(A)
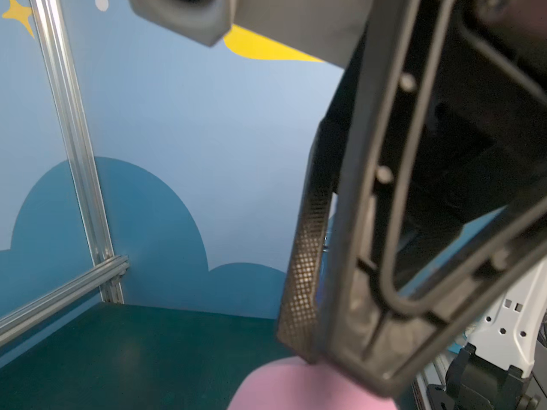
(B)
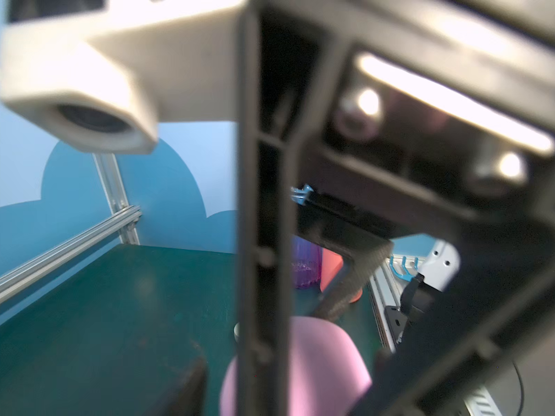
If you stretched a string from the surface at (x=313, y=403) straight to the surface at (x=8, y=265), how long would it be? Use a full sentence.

distance from the surface at (x=313, y=403) to the surface at (x=8, y=265) is roughly 65.2 centimeters

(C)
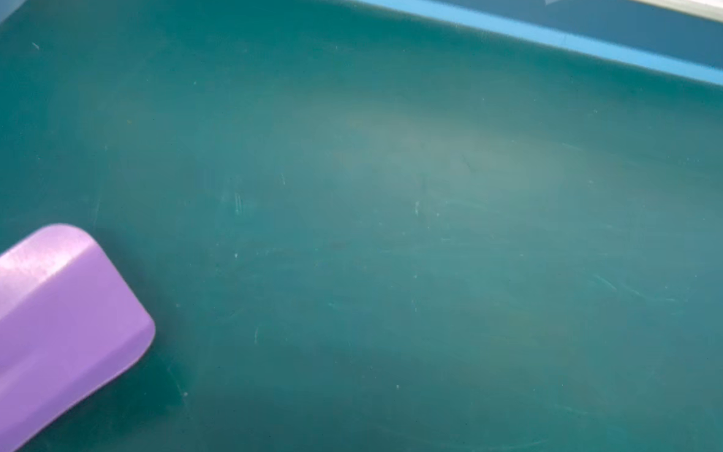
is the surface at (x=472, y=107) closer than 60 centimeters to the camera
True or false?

true

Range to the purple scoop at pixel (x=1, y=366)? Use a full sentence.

From the lens, the purple scoop at pixel (x=1, y=366) is about 15.0 centimeters away.

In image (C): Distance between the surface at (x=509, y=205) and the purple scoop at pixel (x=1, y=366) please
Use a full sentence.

The surface at (x=509, y=205) and the purple scoop at pixel (x=1, y=366) are 24.9 centimeters apart.

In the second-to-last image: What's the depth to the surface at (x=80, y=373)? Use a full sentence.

The surface at (x=80, y=373) lies at roughly 35.5 centimeters from the camera.

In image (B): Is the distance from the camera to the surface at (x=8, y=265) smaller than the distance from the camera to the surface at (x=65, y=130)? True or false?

false

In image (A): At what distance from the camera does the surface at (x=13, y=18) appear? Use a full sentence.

The surface at (x=13, y=18) is at a depth of 59.3 centimeters.

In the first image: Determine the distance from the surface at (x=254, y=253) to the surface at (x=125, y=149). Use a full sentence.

The segment joining the surface at (x=254, y=253) and the surface at (x=125, y=149) has a length of 34.0 centimeters.

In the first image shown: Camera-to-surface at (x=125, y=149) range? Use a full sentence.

Along the camera's viewing axis, the surface at (x=125, y=149) is 67.4 centimeters out.

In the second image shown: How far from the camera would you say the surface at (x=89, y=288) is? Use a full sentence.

The camera sees the surface at (x=89, y=288) at a depth of 53.3 centimeters.

